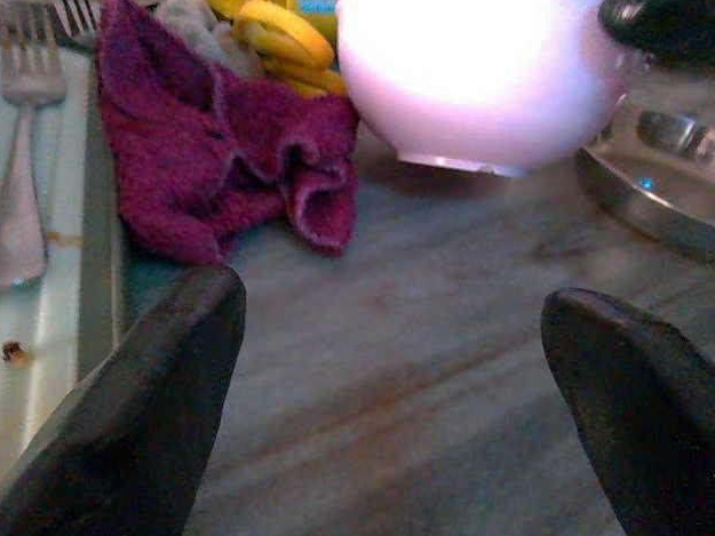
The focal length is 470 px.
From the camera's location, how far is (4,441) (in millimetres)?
93

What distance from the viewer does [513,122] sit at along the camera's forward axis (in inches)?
6.95

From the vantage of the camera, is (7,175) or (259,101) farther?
(259,101)

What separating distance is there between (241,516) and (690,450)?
0.095 meters

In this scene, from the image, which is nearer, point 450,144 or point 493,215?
point 450,144

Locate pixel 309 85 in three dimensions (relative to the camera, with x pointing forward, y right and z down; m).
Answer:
(0.249, -0.026, -0.099)

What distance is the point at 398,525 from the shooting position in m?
0.115

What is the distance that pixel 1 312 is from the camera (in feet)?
0.378

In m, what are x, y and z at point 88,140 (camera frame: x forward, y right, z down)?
(0.175, -0.102, -0.049)

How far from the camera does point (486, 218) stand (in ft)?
0.719

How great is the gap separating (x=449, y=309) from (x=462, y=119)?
7.4cm

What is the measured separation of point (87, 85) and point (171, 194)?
103 mm

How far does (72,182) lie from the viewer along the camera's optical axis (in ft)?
0.509

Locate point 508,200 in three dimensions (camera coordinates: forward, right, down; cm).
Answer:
(23.4, 7.7, -3.5)

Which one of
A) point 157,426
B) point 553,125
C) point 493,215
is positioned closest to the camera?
point 157,426

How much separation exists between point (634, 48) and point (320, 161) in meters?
0.117

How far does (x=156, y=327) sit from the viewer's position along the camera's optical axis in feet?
0.235

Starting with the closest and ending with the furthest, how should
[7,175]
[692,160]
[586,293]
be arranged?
[586,293] → [7,175] → [692,160]

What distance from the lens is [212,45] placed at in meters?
0.251

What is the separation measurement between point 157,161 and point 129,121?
0.029 m

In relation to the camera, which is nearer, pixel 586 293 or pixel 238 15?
pixel 586 293

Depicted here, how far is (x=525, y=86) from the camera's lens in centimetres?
16.6

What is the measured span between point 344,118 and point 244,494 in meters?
0.153
